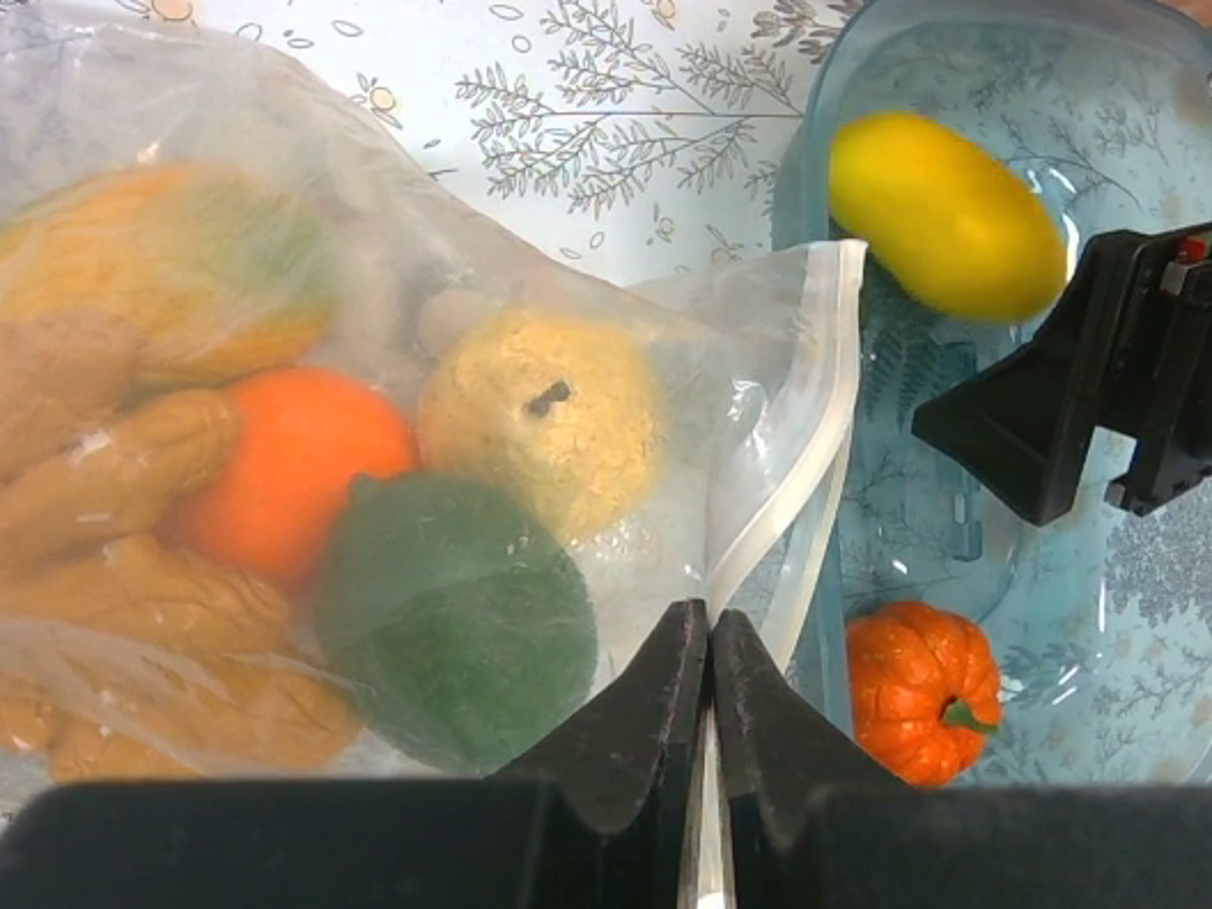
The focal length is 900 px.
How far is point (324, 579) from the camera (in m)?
0.224
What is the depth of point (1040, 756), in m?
0.485
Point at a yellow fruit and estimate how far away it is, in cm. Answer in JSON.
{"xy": [946, 216], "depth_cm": 34.9}
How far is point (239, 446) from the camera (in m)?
0.225
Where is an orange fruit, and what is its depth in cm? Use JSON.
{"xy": [317, 430], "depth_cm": 23.4}
